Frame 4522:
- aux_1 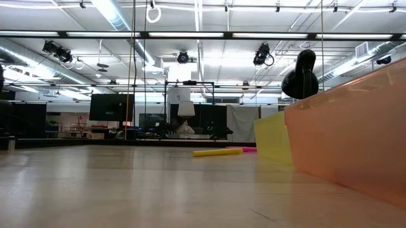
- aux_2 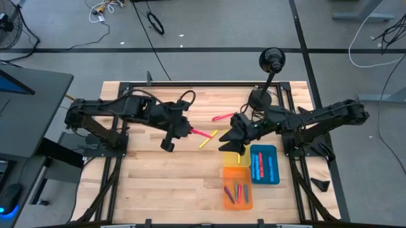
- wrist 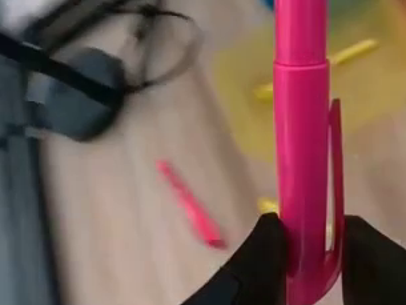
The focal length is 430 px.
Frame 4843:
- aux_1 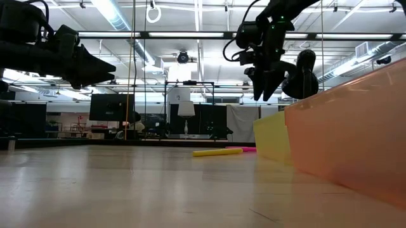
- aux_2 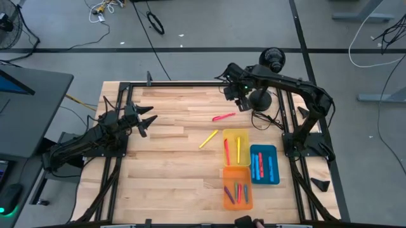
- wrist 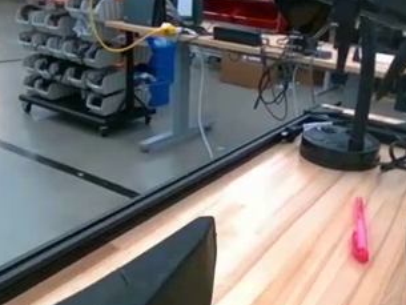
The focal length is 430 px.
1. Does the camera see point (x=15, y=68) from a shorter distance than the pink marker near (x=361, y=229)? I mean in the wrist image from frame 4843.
no
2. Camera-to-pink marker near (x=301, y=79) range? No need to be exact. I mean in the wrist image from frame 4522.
roughly 8 cm
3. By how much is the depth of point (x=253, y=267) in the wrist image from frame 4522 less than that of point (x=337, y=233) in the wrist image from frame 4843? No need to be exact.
37 cm
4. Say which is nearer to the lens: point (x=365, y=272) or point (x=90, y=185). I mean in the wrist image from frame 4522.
point (x=365, y=272)
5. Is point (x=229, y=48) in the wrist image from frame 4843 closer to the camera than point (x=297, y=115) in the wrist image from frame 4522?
no
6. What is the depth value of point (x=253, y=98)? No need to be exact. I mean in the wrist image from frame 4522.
roughly 49 cm
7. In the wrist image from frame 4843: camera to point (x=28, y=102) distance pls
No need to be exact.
roughly 378 cm
